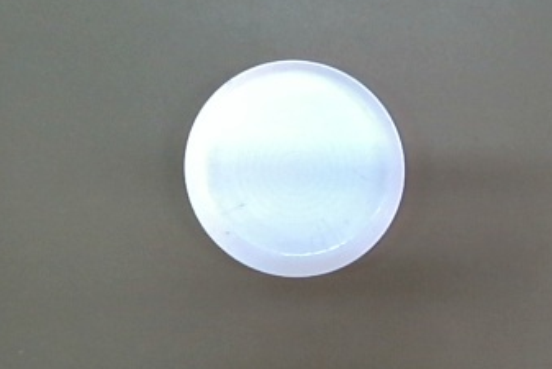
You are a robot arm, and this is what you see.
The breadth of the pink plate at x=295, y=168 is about 0.19 metres.
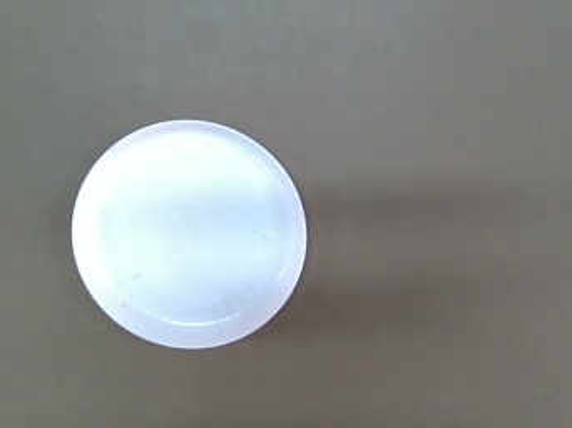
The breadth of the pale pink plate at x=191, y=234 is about 0.19 metres.
